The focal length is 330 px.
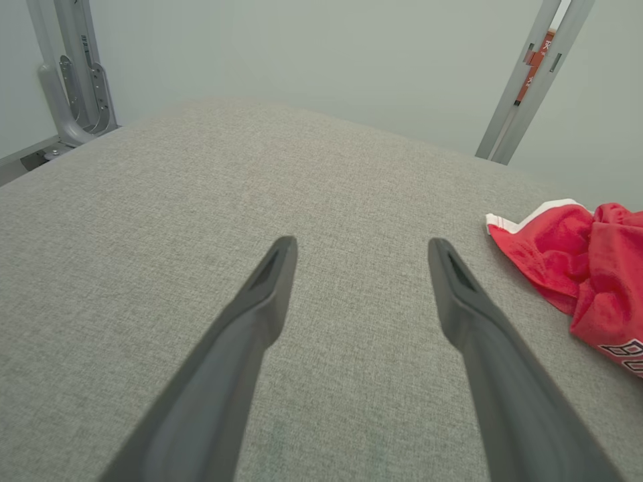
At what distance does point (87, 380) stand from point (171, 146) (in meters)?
0.236

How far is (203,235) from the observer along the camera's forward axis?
24.2 cm

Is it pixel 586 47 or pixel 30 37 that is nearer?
pixel 586 47

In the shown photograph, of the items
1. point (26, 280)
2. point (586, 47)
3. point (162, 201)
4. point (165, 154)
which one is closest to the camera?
point (26, 280)

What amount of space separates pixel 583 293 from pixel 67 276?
0.335m

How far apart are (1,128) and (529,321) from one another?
39.27 inches

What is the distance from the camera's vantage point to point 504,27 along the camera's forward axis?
57.3 cm

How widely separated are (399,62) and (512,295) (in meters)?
0.603

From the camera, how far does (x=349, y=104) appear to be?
742mm

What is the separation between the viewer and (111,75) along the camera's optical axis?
0.856 m

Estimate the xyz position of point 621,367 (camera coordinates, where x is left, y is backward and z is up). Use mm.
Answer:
(-198, -194, -84)

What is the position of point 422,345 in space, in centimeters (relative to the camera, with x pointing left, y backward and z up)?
(-6.2, -19.5, -6.4)

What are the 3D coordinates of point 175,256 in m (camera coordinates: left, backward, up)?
(0.096, -0.225, -0.010)

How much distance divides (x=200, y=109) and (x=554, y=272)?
0.430 meters

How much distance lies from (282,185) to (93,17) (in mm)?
841

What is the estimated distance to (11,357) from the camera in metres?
0.175

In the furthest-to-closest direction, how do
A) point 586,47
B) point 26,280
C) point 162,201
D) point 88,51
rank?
point 88,51
point 586,47
point 162,201
point 26,280

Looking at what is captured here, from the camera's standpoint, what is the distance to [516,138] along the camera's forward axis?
2.226ft

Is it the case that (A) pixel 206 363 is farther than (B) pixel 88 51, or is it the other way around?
(B) pixel 88 51

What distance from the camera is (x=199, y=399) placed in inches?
2.45

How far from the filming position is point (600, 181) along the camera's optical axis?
0.676m

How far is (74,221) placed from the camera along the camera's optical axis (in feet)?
0.793

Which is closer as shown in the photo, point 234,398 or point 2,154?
point 234,398
